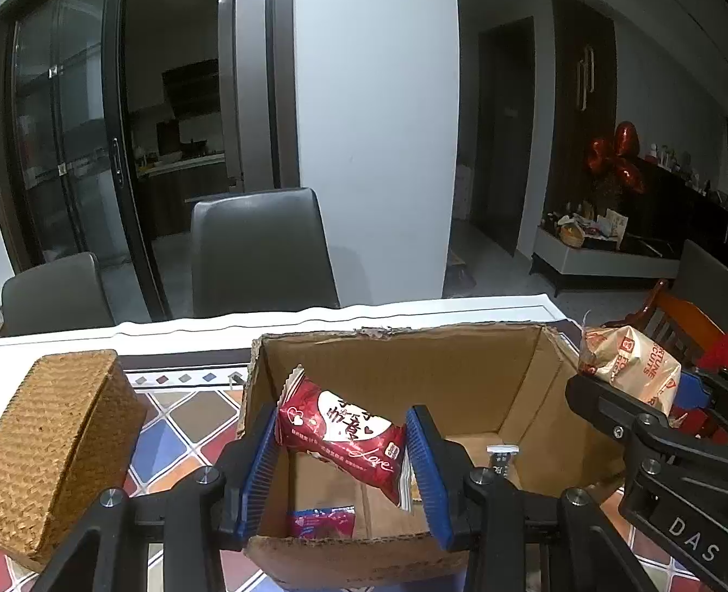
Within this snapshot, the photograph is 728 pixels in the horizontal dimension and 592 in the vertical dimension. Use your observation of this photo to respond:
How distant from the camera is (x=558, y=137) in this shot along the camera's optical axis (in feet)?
6.209

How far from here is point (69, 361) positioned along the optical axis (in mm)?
274

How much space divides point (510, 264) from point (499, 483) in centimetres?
277.3

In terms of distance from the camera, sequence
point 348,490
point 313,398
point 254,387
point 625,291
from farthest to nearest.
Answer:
1. point 625,291
2. point 348,490
3. point 254,387
4. point 313,398

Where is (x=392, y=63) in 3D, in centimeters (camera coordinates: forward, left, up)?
(98.2, -11.3, 83.0)

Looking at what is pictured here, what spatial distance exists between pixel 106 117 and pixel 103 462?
1.380 meters

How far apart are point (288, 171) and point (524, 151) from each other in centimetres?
211.1

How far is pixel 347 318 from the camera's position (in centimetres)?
52.7

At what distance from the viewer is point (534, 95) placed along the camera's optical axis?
1992 mm

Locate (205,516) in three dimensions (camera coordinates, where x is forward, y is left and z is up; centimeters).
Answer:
(5.5, 3.4, -4.8)

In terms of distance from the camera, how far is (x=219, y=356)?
0.439 metres

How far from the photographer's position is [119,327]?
49.3 cm

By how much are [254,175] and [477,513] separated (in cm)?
143.1

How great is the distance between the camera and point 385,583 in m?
0.178

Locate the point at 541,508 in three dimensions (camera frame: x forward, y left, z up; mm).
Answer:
(64, -46, -52)

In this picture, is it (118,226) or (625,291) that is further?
(625,291)

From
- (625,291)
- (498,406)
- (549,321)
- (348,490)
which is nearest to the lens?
(348,490)

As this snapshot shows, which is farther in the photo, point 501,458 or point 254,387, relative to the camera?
point 501,458

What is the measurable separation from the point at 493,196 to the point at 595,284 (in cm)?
130.8

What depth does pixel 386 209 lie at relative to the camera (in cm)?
127.1

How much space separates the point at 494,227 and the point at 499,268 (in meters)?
0.729

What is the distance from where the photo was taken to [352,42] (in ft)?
3.020

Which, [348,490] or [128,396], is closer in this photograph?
[348,490]
